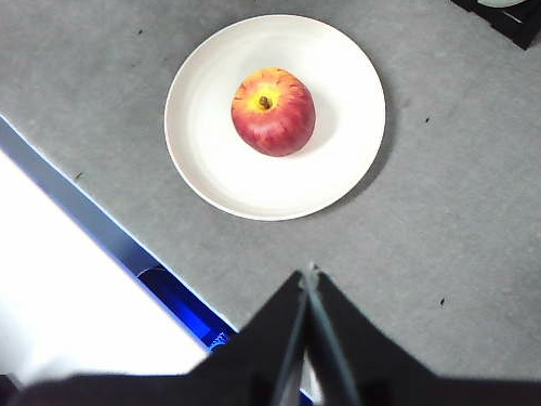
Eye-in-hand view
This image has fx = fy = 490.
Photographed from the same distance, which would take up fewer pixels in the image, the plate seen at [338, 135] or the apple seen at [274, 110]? the apple
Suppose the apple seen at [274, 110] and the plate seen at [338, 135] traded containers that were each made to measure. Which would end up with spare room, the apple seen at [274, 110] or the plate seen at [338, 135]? the apple
